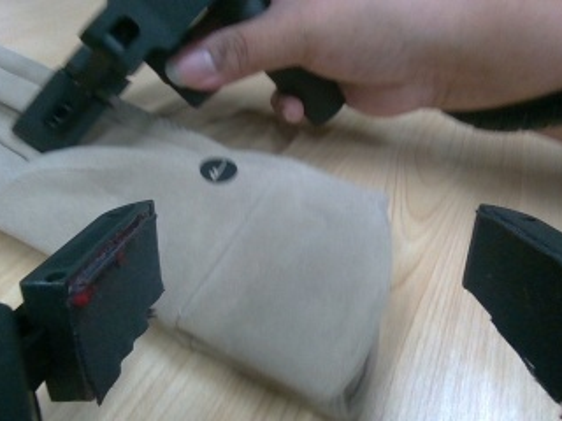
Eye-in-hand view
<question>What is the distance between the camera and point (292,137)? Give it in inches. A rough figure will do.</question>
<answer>9 in</answer>
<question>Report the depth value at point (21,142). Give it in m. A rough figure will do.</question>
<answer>0.17 m</answer>
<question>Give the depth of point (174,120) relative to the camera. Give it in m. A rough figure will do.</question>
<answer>0.23 m</answer>
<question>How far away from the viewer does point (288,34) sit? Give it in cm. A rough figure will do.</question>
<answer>16 cm</answer>
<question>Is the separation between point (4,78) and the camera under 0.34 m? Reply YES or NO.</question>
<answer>YES</answer>
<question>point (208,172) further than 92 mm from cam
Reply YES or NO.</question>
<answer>YES</answer>
